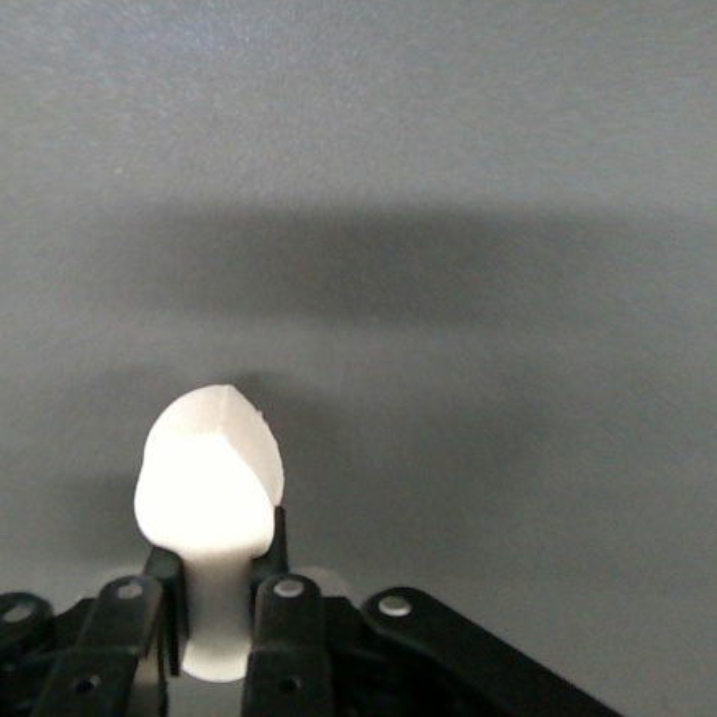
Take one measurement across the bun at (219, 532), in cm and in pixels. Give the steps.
Physical size ~ 3.1 cm
Edges: (134, 515), (274, 544)
Size in pixels = sqrt((274 - 134)**2 + (544 - 515)**2) = 143 px
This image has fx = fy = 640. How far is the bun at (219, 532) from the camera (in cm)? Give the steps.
Depth = focal length * physical size / size in pixels = 640 * 3.1 / 143 = 13.9 cm
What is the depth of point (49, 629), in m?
0.114
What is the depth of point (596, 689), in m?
0.207
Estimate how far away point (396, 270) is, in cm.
16.8
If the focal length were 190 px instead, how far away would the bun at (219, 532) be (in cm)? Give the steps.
Depth = focal length * physical size / size in pixels = 190 * 3.1 / 143 = 4.1 cm
